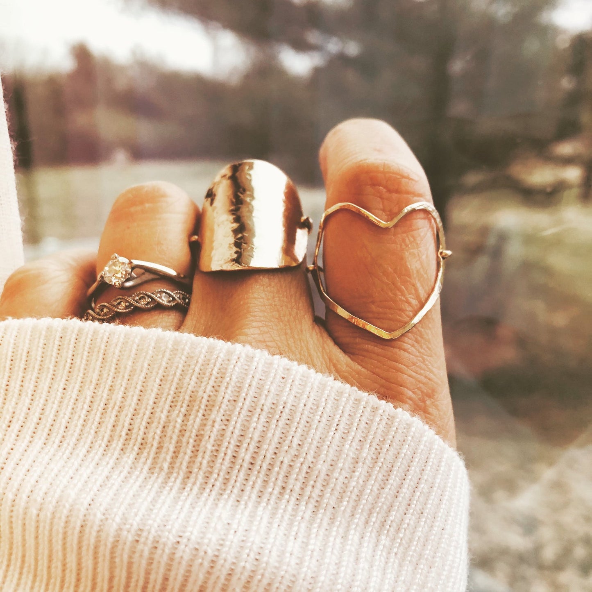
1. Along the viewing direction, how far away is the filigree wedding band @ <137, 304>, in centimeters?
11.6
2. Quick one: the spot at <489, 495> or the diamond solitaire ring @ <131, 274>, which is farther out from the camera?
spot at <489, 495>
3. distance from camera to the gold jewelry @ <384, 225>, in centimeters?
11.0
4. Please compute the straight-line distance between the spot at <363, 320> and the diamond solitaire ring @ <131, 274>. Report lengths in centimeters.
4.0
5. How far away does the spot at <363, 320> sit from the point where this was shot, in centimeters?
11.3
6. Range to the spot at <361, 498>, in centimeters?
9.9
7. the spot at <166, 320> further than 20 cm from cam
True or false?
False
